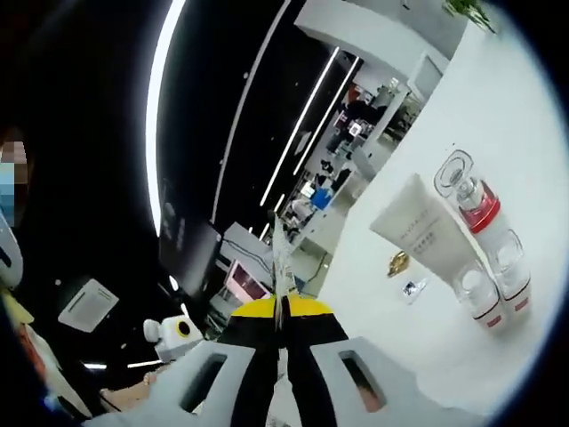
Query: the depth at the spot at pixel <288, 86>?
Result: ~3.22 m
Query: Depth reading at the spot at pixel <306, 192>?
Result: ~5.84 m
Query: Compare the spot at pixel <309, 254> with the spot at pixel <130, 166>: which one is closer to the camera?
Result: the spot at pixel <130, 166>
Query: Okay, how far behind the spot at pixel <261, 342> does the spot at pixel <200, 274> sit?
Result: ~0.74 m
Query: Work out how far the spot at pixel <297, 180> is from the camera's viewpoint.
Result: ~5.94 m
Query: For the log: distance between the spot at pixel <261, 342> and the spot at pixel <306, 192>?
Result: ~5.87 m
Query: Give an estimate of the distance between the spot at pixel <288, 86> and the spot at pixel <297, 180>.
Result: ~3.14 m
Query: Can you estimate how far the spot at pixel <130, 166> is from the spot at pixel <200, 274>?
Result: ~1.79 m
